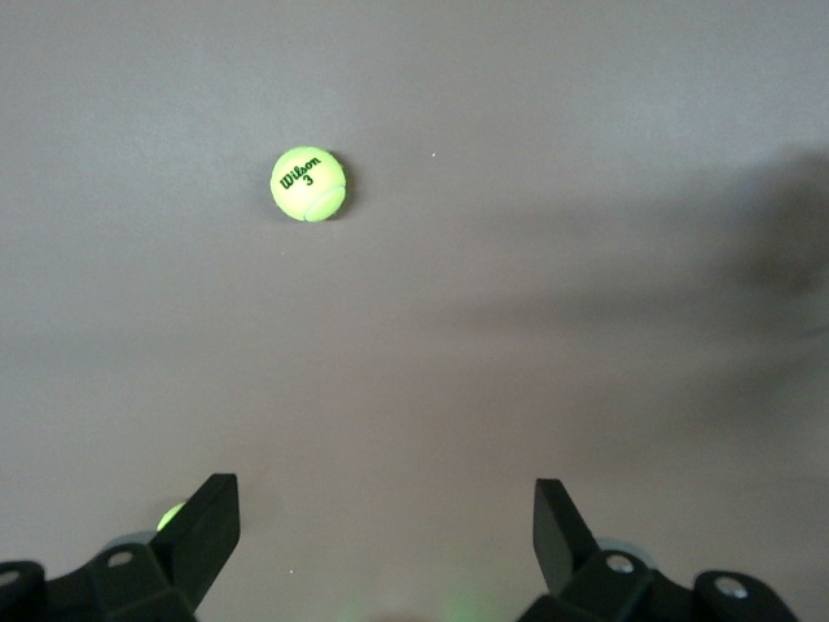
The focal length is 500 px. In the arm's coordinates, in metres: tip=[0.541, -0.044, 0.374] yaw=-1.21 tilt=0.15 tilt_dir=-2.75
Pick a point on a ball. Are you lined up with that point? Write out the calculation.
Ball: pixel (308, 178)
Where the gripper would land: (406, 292)
Offset right in the image ≈ -0.084 m
Offset up in the image ≈ 0.117 m
Image right, in the arm's axes = (cos(yaw), sin(yaw)) = (cos(-1.21), sin(-1.21)) = (0.353, -0.936)
Image up, in the arm's axes = (-sin(yaw), cos(yaw)) = (0.936, 0.353)
Move = offset right × image right + offset up × image up = -0.084 × (0.353, -0.936) + 0.117 × (0.936, 0.353) = (0.080, 0.120) m
New position = tip + move = (0.541, -0.044) + (0.080, 0.120) = (0.621, 0.076) m
Length of the move = √(0.080² + 0.120²) = 0.144 m
Lined up (within 0.02 m)? 0.144 ≥ 0.02, so no
